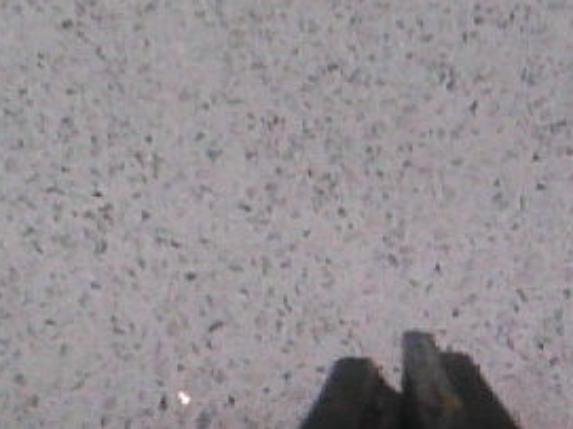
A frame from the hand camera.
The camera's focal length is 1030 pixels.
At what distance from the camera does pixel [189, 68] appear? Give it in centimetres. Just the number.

25.8

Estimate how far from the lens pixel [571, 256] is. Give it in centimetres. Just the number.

22.4

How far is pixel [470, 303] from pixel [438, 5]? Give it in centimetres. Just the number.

8.3

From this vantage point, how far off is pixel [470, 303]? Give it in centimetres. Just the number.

22.1

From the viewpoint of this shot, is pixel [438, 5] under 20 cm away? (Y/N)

N

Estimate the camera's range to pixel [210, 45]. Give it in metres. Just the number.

0.261

